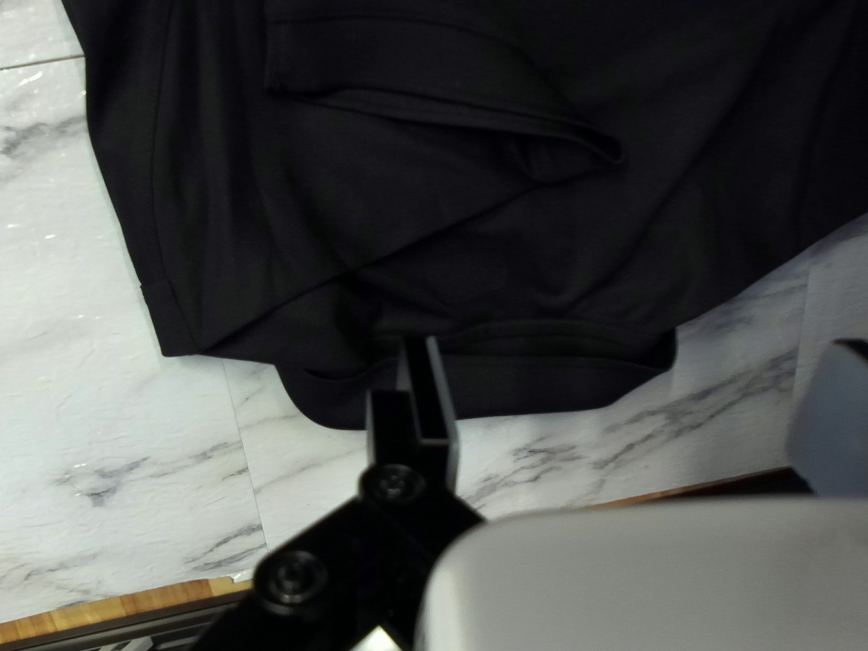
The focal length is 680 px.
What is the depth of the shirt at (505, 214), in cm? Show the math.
Real span ≈ 35.1 cm
Edges: (117, 214), (860, 214)
Span in pixels = 860 - 117 = 743 px
Distance from the camera = focal length · real span / span in pixels = 680 · 35.1 / 743 = 32.1 cm
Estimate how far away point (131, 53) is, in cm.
26.5
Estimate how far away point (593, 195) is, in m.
0.312
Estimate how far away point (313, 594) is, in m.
0.093
